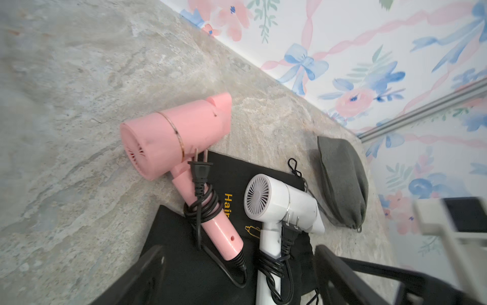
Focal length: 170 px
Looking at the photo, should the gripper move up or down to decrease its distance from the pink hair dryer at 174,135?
up

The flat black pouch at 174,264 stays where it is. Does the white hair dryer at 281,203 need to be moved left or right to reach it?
left

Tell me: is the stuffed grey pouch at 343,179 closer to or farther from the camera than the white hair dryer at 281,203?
farther

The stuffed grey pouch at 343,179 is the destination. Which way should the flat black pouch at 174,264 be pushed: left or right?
right

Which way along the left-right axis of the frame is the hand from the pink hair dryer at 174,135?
right

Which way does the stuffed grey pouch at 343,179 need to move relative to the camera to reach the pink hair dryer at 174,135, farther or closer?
closer

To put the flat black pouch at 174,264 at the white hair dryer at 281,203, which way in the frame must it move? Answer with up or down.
up

